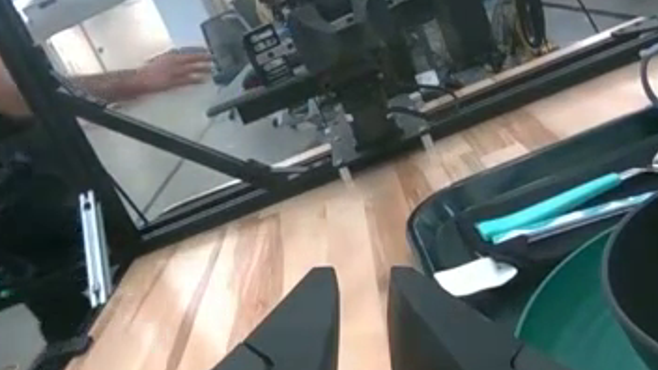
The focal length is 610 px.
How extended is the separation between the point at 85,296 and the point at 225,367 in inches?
31.43

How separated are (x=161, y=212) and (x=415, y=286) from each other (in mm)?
785

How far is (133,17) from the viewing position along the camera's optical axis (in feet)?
13.99

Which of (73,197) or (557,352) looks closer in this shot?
(557,352)

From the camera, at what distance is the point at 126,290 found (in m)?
0.69

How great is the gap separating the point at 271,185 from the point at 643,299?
0.56 metres

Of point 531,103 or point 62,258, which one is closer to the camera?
point 531,103

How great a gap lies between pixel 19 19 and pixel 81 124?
14.0 cm

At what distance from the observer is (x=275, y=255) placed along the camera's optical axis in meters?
0.62

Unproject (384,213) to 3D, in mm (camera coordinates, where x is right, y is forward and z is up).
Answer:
(54, 605, -29)

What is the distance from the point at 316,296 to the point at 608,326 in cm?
27.7

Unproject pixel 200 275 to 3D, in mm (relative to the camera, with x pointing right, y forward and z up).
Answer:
(-138, 647, -97)

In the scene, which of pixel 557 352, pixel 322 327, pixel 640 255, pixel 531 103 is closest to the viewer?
pixel 322 327

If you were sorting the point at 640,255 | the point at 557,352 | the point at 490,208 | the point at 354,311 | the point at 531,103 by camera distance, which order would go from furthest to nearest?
the point at 531,103, the point at 490,208, the point at 354,311, the point at 557,352, the point at 640,255

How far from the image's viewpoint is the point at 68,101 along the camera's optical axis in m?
0.72

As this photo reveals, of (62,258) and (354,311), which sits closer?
(354,311)

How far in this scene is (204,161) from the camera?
0.76 metres

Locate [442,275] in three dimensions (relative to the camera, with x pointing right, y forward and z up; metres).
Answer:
(0.077, 0.423, -0.063)

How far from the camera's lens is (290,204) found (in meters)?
0.74

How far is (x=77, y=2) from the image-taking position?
418.7 centimetres

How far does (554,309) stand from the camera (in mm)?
324

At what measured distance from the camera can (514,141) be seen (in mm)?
648
